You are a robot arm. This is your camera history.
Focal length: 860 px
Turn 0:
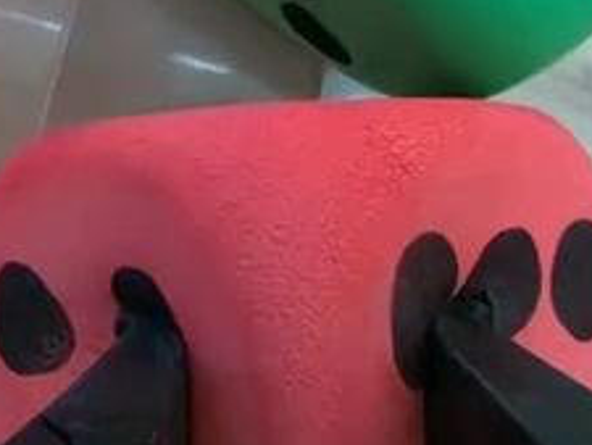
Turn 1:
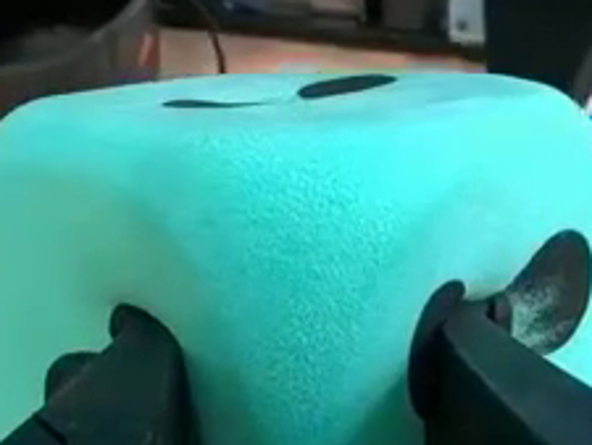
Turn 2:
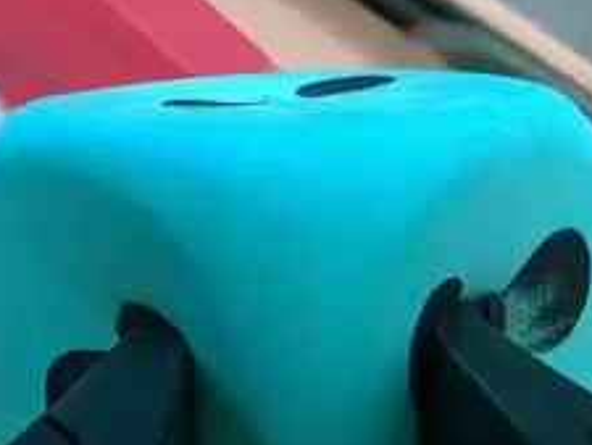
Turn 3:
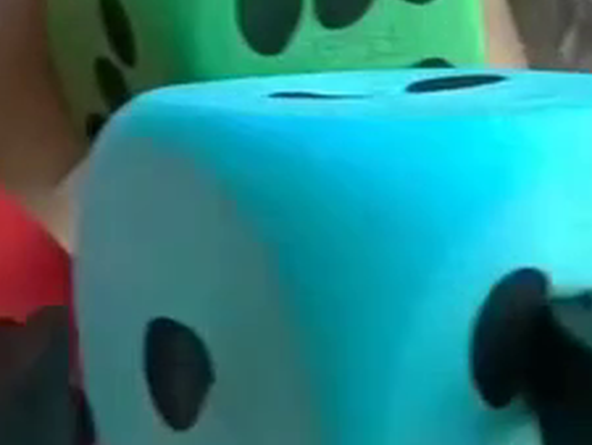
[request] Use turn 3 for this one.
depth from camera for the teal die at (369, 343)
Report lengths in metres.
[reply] It's about 0.096 meters away.
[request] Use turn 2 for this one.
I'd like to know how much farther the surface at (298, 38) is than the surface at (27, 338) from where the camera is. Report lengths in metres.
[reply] I'd say 0.299 meters.
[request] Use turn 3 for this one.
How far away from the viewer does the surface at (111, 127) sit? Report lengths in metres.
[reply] 0.129 meters or so.
